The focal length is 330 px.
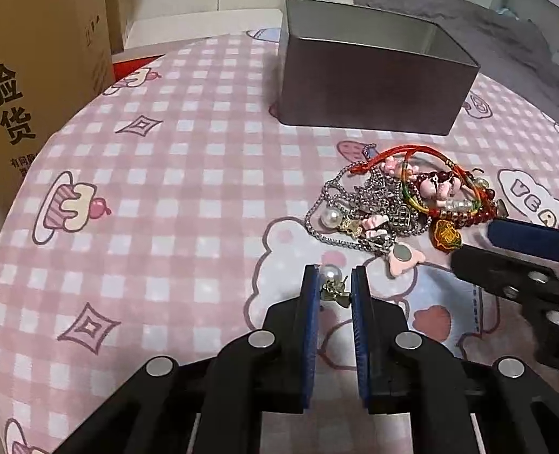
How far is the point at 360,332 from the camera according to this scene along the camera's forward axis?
86 millimetres

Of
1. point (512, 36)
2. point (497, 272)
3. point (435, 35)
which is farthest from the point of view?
point (512, 36)

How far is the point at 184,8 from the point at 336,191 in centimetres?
132.7

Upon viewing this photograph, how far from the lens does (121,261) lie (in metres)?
0.16

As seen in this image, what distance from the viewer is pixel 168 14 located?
111.3 centimetres

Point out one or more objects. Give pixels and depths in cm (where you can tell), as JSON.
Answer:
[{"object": "metal tin", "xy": [371, 85], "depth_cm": 20.2}, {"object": "pearl earring", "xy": [332, 280]}]

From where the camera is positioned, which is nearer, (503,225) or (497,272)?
(497,272)

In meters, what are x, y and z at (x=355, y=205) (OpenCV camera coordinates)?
(0.043, -0.012, 0.187)

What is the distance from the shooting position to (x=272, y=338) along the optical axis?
0.08 m

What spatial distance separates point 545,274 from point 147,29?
4.332 ft

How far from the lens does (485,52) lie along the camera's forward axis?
0.88m

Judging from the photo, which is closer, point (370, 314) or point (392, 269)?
point (370, 314)

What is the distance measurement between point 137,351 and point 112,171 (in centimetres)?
11.2

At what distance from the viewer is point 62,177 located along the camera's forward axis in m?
0.18

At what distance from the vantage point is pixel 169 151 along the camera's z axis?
20.2 centimetres

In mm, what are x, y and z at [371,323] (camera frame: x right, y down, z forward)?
(25, 27, 87)

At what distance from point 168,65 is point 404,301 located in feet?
0.88

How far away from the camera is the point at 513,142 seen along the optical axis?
0.816 feet
